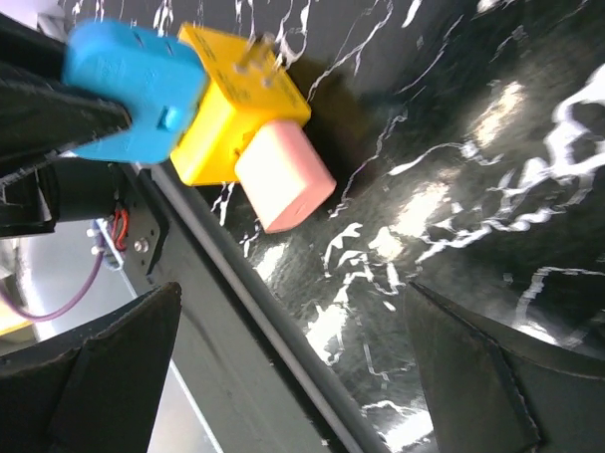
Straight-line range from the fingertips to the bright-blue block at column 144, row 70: 0.106m.
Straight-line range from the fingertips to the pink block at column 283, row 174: 0.066m.
